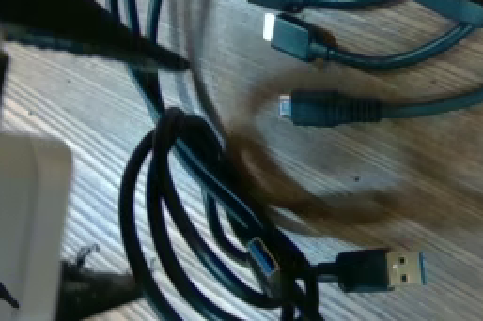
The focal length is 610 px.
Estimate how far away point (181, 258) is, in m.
0.32
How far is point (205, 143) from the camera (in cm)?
26.8
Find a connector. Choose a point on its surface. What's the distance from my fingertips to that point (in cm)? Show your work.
Where the fingertips would meet: at (270, 318), depth: about 9.5 cm
Connector: at (312, 107), depth: about 25.3 cm
Forward = object depth - fingertip depth = 25.3 - 9.5 = 15.8 cm
Right of the fingertips: about 1.7 cm
Down from the fingertips: about -2.9 cm
Total distance = sqrt(forward^2 + right^2 + down^2) = sqrt(15.8^2 + 1.7^2 + (-2.9)^2) = 16.2 cm
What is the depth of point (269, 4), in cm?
26.2
